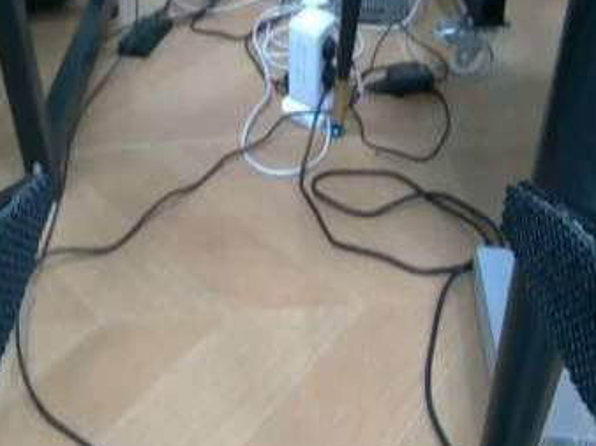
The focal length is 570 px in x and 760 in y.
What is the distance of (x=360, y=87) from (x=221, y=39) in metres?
0.41

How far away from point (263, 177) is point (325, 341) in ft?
1.09

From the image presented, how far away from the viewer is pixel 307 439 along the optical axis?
0.72 m

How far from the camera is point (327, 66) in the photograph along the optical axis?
1.13 meters

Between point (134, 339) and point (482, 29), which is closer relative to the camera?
point (134, 339)

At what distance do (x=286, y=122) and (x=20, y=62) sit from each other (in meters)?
0.53

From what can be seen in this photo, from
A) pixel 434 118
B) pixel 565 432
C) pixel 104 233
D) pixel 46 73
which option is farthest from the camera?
pixel 46 73

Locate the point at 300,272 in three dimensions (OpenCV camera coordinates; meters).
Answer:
(0.003, 0.058, 0.904)

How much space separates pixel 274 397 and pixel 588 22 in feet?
1.77

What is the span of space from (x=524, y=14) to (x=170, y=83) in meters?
0.89

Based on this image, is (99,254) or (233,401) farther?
(99,254)

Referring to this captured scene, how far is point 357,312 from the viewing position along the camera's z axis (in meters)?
0.85

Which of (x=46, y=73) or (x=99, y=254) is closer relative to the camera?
(x=99, y=254)

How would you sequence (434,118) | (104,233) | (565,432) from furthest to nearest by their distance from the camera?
(434,118) > (104,233) > (565,432)

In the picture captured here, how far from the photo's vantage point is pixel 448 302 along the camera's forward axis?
0.86 metres

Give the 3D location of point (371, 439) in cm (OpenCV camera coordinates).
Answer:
(8.7, 19.7, 71.8)

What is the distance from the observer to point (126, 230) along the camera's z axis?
0.98m

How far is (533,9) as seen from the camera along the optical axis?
1503 mm

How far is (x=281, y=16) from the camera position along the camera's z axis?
1527mm

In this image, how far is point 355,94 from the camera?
49.30 inches

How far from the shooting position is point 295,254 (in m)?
0.93

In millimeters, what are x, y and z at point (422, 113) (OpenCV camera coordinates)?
(251, -168, 1202)

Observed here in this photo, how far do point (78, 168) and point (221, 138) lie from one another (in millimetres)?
292
